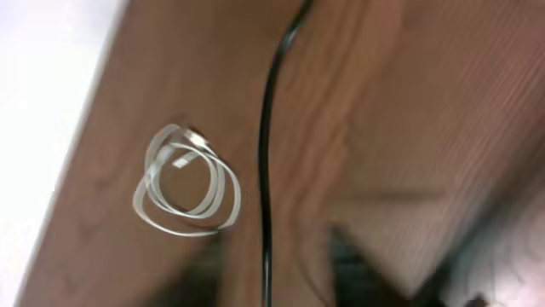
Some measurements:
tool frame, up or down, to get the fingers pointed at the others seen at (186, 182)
down
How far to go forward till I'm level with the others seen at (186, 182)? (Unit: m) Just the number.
0.225
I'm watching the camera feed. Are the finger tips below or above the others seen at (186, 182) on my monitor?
below
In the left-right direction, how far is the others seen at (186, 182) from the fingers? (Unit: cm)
left: 10.6
